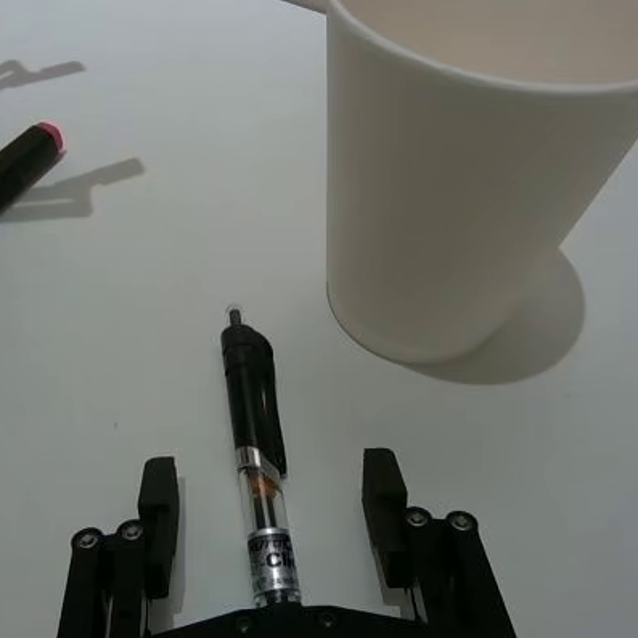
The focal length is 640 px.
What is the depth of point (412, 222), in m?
0.161
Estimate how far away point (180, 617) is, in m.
0.172
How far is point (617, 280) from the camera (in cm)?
25.0
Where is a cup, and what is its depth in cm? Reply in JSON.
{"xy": [508, 45], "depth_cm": 19.4}
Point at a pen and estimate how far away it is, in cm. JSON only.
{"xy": [248, 354], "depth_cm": 20.6}
